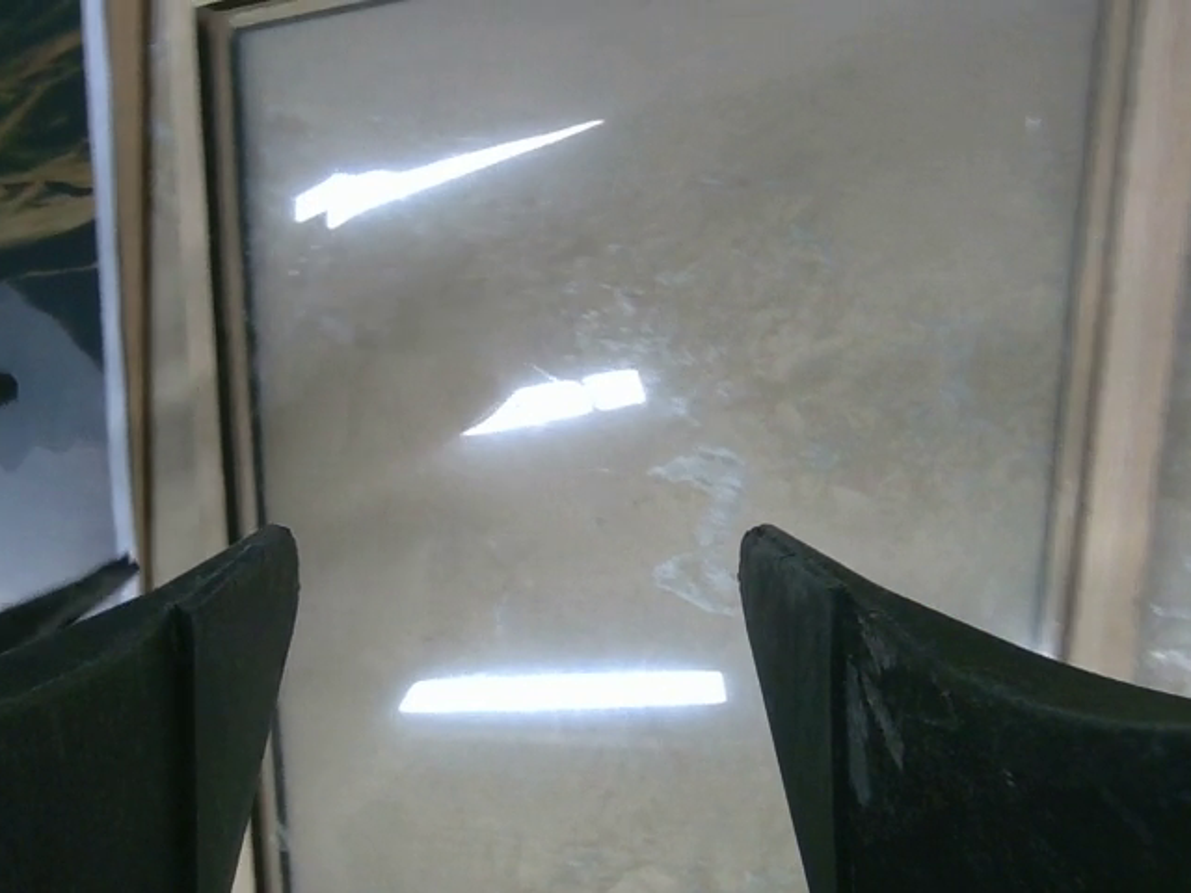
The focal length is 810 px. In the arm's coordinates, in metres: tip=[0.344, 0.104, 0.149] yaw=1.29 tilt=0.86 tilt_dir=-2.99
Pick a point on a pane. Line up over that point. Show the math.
Pane: at (661, 268)
Spot straight below the gripper: (705, 454)
Offset right in the image ≈ -0.015 m
Offset up in the image ≈ 0.062 m
Image right, in the arm's axes = (cos(yaw), sin(yaw)) = (cos(1.29), sin(1.29)) = (0.277, 0.961)
Image up, in the arm's axes = (-sin(yaw), cos(yaw)) = (-0.961, 0.277)
Move = offset right × image right + offset up × image up = -0.015 × (0.277, 0.961) + 0.062 × (-0.961, 0.277) = (-0.064, 0.003) m
Goal = tip + move = (0.344, 0.104) + (-0.064, 0.003) = (0.280, 0.107) m
Length of the move = √((-0.064)² + 0.003²) = 0.064 m
Lined up before the move (within 0.02 m)? 0.064 ≥ 0.02, so no
